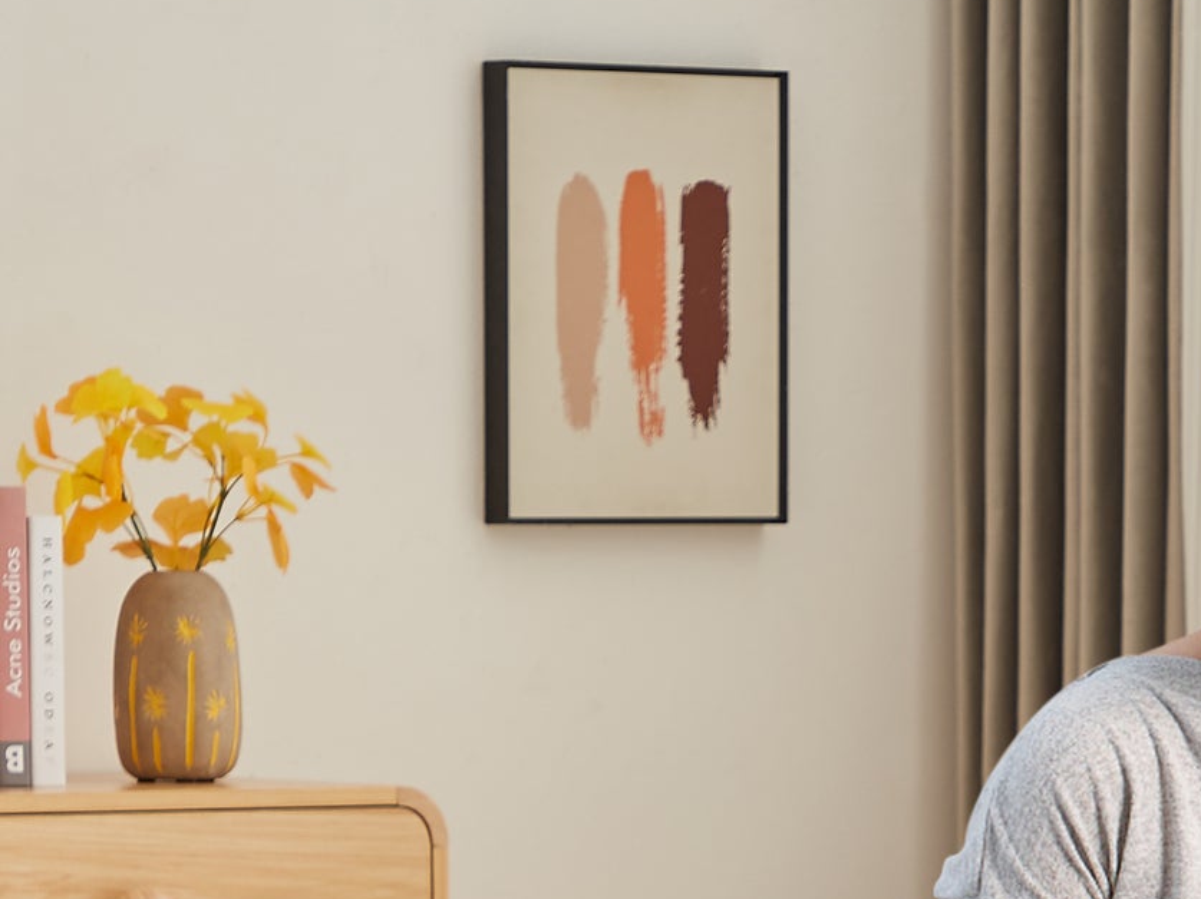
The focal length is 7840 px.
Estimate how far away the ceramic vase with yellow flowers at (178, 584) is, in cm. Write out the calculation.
Edges: (175, 386), (175, 783)
True span ≈ 34.0 cm
Span in pixels = 783 - 386 = 397 px
Depth = focal length * true span / span in pixels = 7840 * 34.0 / 397 = 671.4 cm
